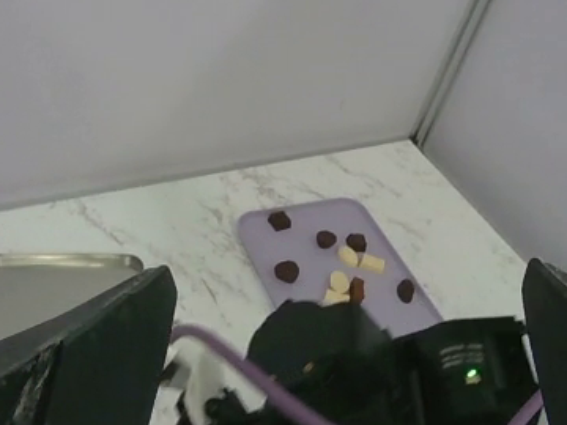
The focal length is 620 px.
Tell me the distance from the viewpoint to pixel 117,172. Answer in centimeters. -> 90.9 centimeters
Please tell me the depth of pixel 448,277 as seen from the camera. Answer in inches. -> 36.6 inches
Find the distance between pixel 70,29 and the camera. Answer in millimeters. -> 724 millimeters
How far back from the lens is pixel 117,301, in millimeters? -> 119 millimeters
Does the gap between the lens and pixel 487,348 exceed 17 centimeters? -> yep
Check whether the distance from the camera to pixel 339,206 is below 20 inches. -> nope
